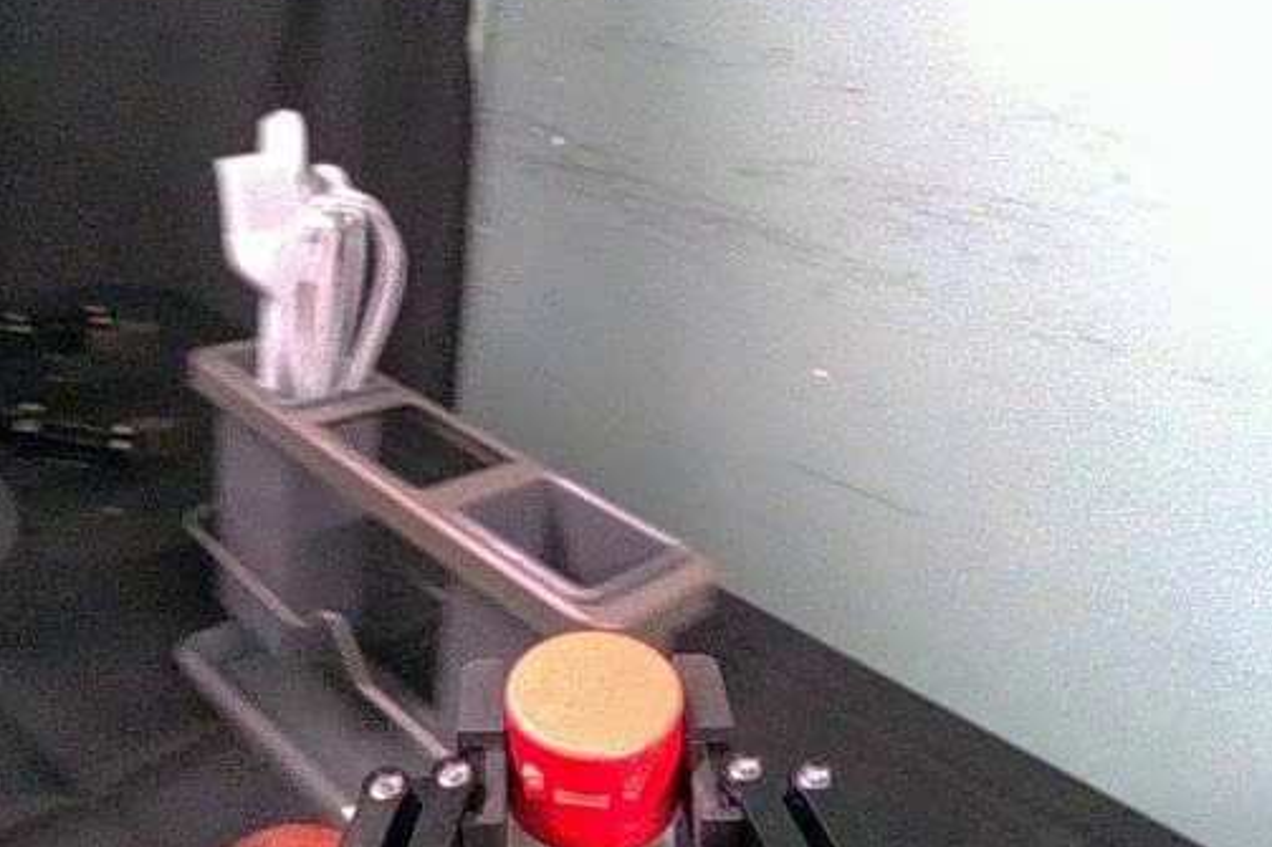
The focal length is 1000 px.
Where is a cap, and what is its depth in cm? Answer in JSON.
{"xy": [595, 731], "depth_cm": 12.9}
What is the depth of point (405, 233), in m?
1.09
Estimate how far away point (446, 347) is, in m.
1.15
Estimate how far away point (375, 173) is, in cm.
105.8
